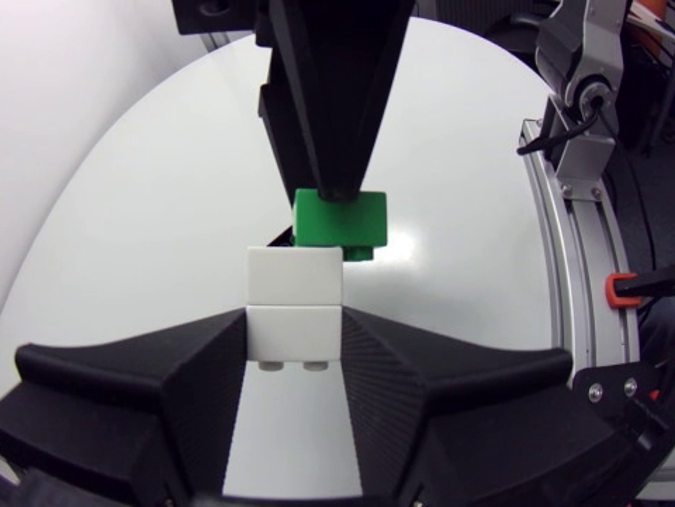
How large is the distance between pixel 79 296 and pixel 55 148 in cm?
43.2

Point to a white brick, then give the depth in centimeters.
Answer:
(296, 297), 10.4 centimeters

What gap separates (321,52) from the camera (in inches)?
3.17

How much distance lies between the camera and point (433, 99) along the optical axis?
0.40 meters

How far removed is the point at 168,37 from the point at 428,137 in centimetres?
95.6

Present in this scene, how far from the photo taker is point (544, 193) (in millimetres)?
260

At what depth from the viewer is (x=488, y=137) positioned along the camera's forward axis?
346 mm

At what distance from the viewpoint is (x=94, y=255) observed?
1.246ft

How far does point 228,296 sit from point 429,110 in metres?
0.34

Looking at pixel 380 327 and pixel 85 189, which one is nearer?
pixel 380 327

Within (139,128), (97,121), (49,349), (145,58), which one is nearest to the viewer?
(49,349)

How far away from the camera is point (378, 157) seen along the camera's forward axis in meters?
0.36

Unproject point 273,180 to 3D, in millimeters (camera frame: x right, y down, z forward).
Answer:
(-77, -88, 375)

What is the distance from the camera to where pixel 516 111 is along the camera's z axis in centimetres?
35.9

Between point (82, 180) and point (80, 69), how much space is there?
0.32 meters

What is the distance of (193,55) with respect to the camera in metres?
0.91

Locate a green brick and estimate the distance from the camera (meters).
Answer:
[341, 223], 0.110 meters

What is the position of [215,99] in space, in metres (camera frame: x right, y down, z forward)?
(-0.226, -0.294, 0.527)

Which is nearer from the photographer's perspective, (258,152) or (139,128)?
(258,152)
